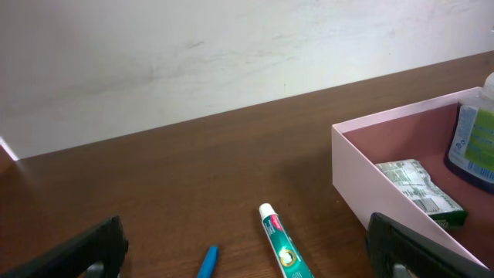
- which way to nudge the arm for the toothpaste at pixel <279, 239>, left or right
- That's right.
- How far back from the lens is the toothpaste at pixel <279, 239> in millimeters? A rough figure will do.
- 260 millimeters.
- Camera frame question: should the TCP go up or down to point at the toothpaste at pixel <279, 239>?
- Down, in the camera frame.
